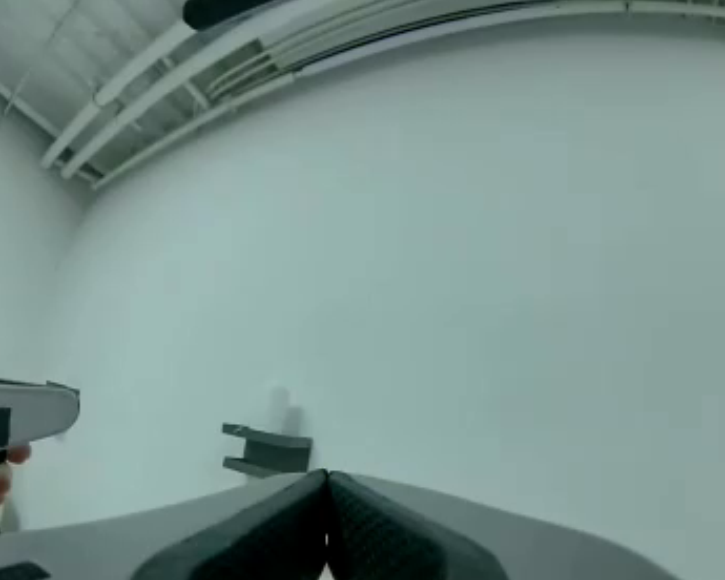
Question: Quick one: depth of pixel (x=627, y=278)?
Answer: Maybe 52.6 centimeters.

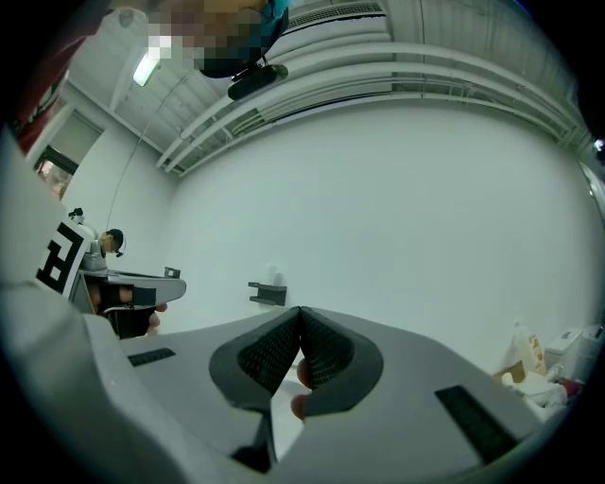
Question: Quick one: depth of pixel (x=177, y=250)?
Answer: Maybe 119.8 centimeters.

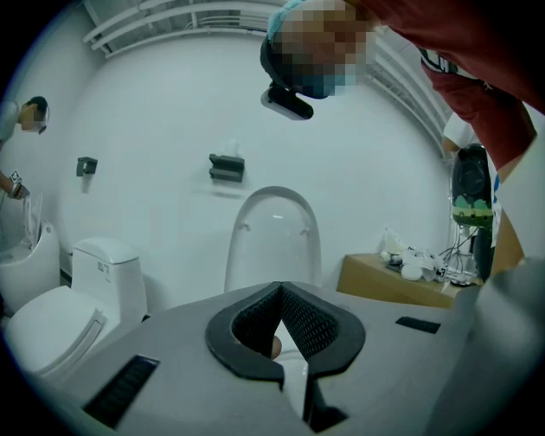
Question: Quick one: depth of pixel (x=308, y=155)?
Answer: Maybe 72.4 centimeters.

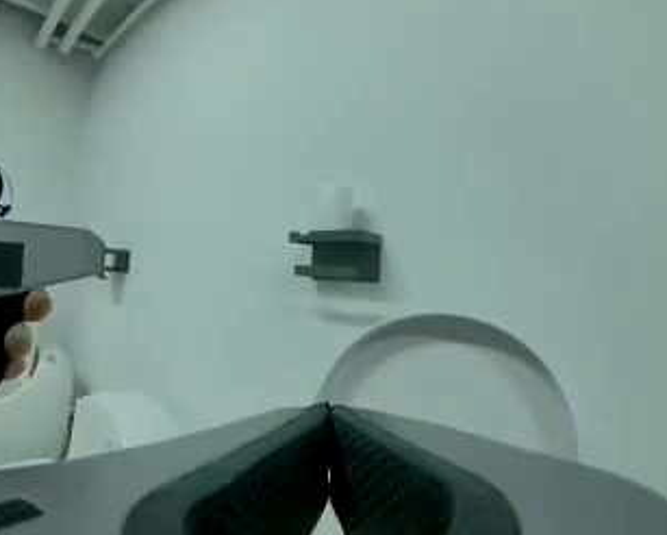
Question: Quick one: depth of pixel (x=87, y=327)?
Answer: Maybe 146.4 centimeters.

